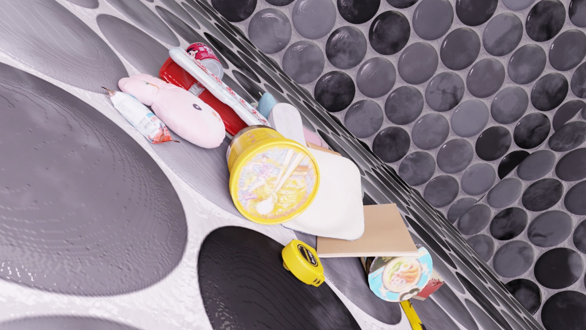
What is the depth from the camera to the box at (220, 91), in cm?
67.6
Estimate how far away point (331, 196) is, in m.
0.672
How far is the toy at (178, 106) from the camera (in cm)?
59.8
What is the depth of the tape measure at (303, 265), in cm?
52.7
